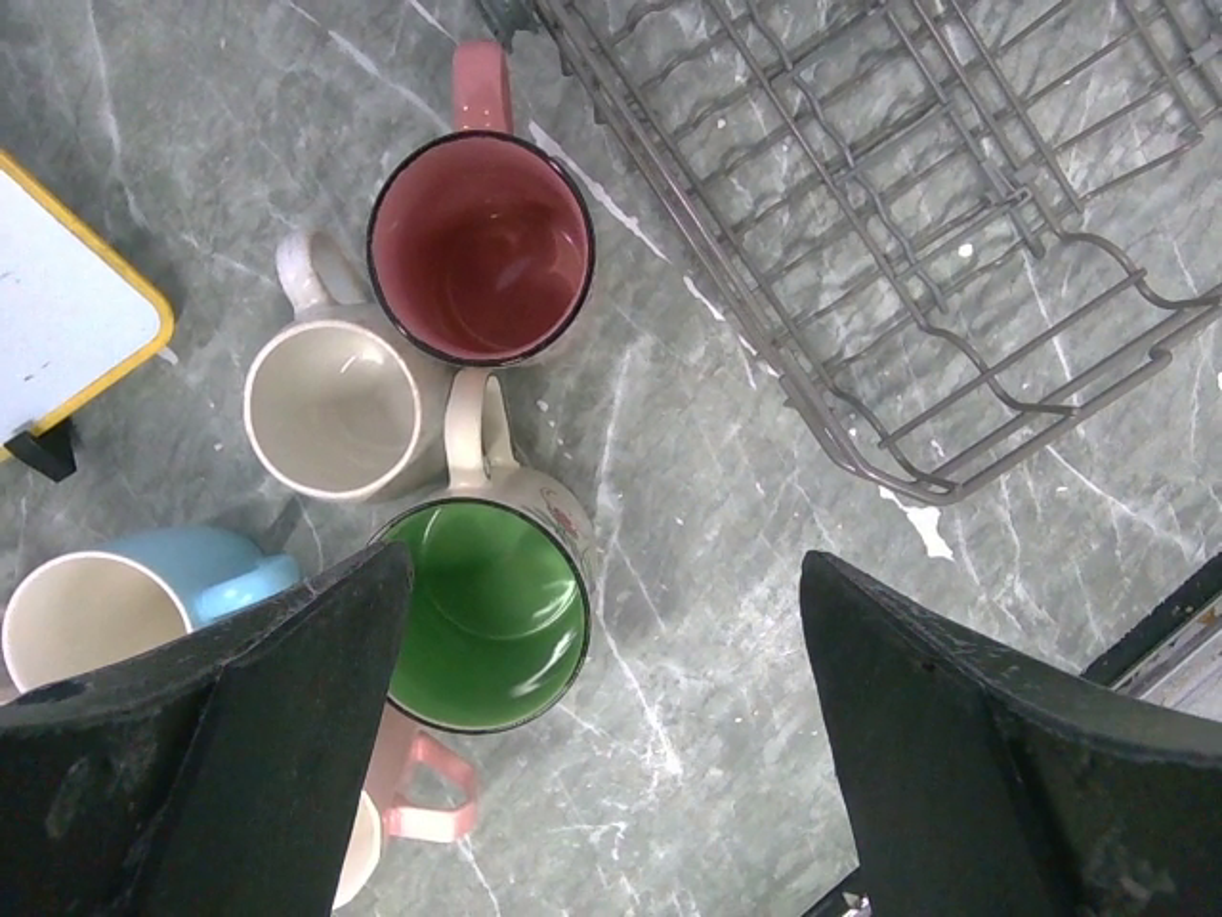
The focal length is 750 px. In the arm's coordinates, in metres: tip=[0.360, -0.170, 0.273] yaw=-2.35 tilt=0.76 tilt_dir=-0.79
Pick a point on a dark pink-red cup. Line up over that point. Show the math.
Dark pink-red cup: pixel (482, 230)
Spot straight below the gripper: (615, 447)
Error right in the image ≈ -0.069 m
Error up in the image ≈ 0.114 m
Image right, in the arm's axes = (cos(yaw), sin(yaw)) = (cos(-2.35), sin(-2.35)) = (-0.703, -0.711)
Image up, in the arm's axes = (-sin(yaw), cos(yaw)) = (0.711, -0.703)
Move = error right · image right + error up · image up = -0.069 · (-0.703, -0.711) + 0.114 · (0.711, -0.703) = (0.130, -0.031) m
Goal = tip + move = (0.360, -0.170) + (0.130, -0.031) = (0.490, -0.201) m
Length of the move = √(0.130² + (-0.031)²) = 0.134 m
Lined up before moving (within 0.02 m)? 0.134 ≥ 0.02, so no
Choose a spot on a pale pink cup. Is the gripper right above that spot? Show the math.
Pale pink cup: pixel (405, 746)
Spot straight below the gripper: (615, 447)
Error right in the image ≈ -0.105 m
Error up in the image ≈ -0.144 m
Image right, in the arm's axes = (cos(yaw), sin(yaw)) = (cos(-2.35), sin(-2.35)) = (-0.703, -0.711)
Image up, in the arm's axes = (-sin(yaw), cos(yaw)) = (0.711, -0.703)
Move = error right · image right + error up · image up = -0.105 · (-0.703, -0.711) + (-0.144) · (0.711, -0.703) = (-0.029, 0.176) m
Goal = tip + move = (0.360, -0.170) + (-0.029, 0.176) = (0.331, 0.006) m
Length of the move = √((-0.029)² + 0.176²) = 0.178 m
Lined up (within 0.02 m)? 0.178 ≥ 0.02, so no
